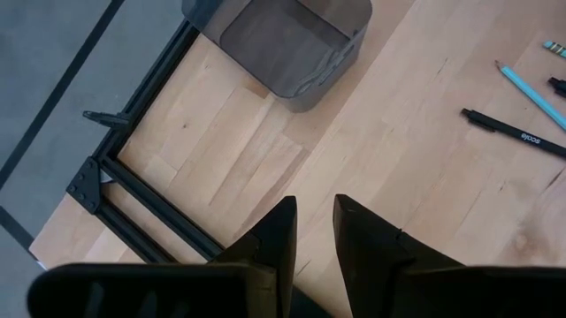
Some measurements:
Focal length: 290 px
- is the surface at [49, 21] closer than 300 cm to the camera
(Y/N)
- Y
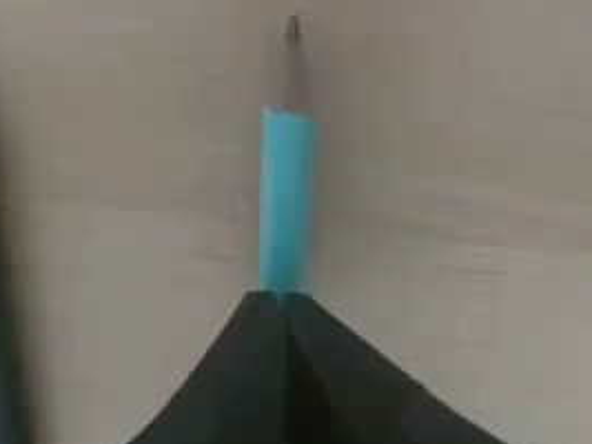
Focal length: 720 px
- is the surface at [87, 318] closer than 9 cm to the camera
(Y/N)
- N
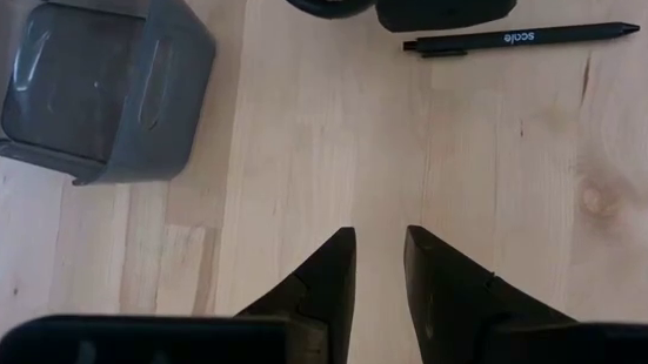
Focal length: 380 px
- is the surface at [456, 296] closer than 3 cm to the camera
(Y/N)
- N
